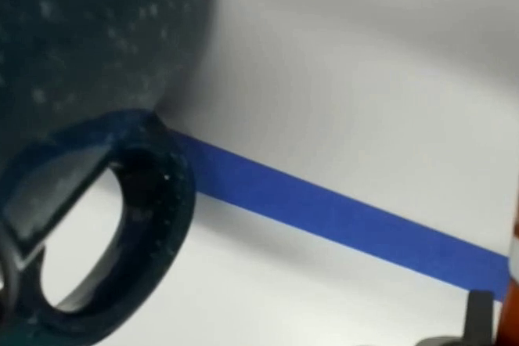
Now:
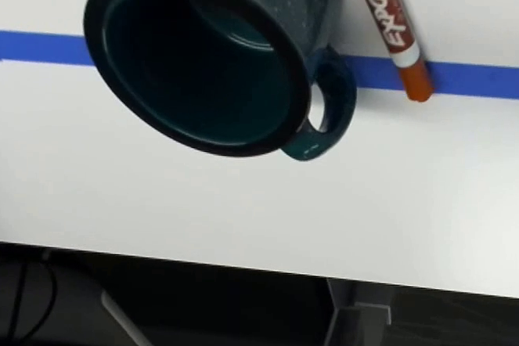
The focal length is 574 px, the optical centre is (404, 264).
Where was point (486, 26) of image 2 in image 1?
[487, 176]
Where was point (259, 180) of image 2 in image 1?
hidden
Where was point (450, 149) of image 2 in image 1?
[350, 323]
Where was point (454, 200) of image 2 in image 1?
out of view
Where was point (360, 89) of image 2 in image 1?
[218, 197]
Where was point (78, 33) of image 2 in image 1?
out of view
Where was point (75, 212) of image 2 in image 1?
out of view
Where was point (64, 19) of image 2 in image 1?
out of view
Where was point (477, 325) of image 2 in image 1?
out of view
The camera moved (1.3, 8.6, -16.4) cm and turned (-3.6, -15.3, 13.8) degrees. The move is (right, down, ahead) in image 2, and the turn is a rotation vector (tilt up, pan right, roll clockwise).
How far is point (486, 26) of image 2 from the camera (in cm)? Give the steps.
Same point in image 1: (487, 176)
Lens distortion: small
Without the rotation = (487, 176) rotated by (3.6, 15.3, -13.8) degrees = (624, 92)
Shift in x = 624 - 486 = 138 px
Pixels from centre = 624 - 404 = 220 px
Depth = (focal length * move right - pixels from centre * move ahead) / shift = (574 * 1.3 - 220 * (-16.4)) / 138 = (746.2 - (-3608)) / 138 = 4354.2 / 138 = 31.6 cm
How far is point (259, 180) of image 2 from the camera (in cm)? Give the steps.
Same point in image 1: hidden, so can't triangulate
Estimated depth: about 45.5 cm
